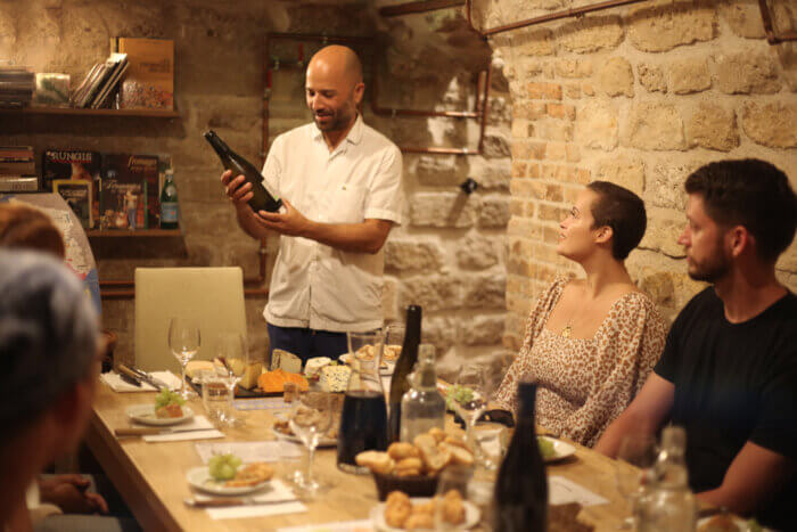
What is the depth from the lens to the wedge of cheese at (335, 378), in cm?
237.5
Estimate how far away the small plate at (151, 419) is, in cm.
202.7
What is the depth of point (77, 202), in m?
3.98
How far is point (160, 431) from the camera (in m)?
1.96
